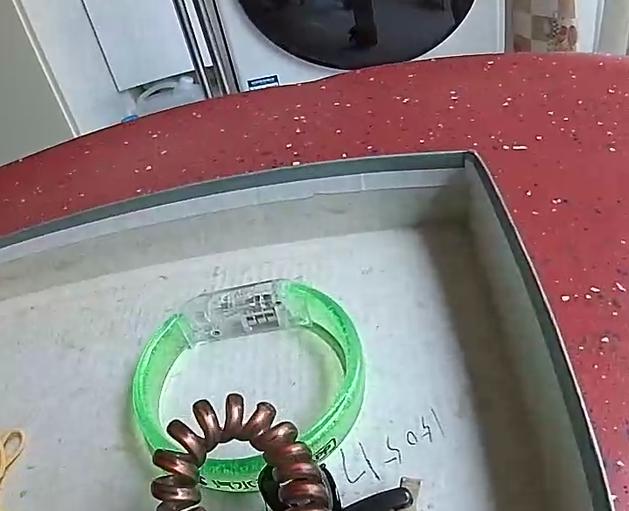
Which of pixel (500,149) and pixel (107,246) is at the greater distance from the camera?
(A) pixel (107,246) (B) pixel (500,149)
B
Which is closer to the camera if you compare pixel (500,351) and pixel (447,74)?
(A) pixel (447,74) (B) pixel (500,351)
B
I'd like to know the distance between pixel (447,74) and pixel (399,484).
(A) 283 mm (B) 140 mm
A
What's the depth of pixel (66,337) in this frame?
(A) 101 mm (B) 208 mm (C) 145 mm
B
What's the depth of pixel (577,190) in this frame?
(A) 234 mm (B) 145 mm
A
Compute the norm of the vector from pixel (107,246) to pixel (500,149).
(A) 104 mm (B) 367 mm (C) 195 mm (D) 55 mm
C
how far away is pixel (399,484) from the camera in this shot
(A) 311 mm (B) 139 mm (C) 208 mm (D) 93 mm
B
